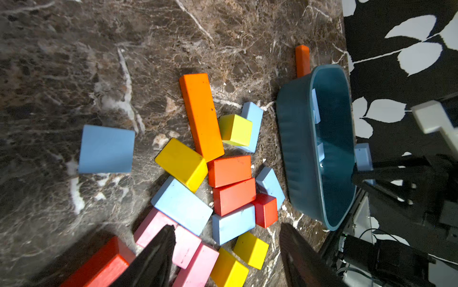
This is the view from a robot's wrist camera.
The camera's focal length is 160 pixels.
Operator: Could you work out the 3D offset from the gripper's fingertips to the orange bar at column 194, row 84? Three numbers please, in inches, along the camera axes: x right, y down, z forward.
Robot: (-1.2, -4.1, 2.8)
